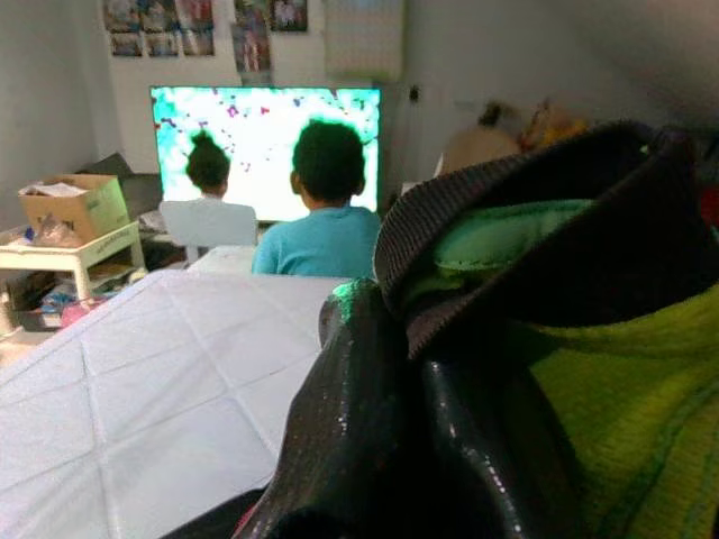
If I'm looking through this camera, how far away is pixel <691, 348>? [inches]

Depth: 2.8 inches.

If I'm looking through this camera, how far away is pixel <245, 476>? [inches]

Depth: 12.3 inches.

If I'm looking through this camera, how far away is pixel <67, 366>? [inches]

Depth: 17.2 inches.

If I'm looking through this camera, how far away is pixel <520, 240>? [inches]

Depth: 2.7 inches.

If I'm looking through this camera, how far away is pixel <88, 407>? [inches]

Depth: 14.9 inches.

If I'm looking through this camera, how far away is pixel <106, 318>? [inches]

Depth: 20.9 inches.

